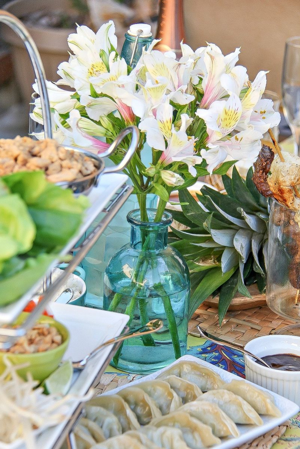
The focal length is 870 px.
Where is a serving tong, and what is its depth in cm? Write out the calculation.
Location: (120, 338)
Edges: (72, 365), (161, 320)
Size in pixels = √((161 - 72)² + (365 - 320)²) = 100 px
Real size ≈ 9.1 cm
Depth = focal length × real size / size in pixels = 870 × 9.1 / 100 = 79.2 cm
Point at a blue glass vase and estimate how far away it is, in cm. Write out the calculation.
Location: (149, 294)
Edges: (148, 209), (152, 370)
Size in pixels = √((152 - 148)² + (370 - 209)²) = 161 px
Real size ≈ 17.5 cm
Depth = focal length × real size / size in pixels = 870 × 17.5 / 161 = 94.6 cm
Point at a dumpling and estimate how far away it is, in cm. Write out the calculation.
Location: (233, 406)
Edges: (204, 393), (263, 423)
Size in pixels = √((263 - 204)² + (423 - 393)²) = 66 px
Real size ≈ 6.1 cm
Depth = focal length × real size / size in pixels = 870 × 6.1 / 66 = 80.4 cm
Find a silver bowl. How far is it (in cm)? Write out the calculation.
Location: (99, 163)
Edges: (63, 188), (138, 133)
Size in pixels = √((138 - 63)² + (188 - 133)²) = 93 px
Real size ≈ 7.8 cm
Depth = focal length × real size / size in pixels = 870 × 7.8 / 93 = 73.0 cm
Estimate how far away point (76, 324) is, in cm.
82.4
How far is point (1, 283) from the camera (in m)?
0.610
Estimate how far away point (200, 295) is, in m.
1.064
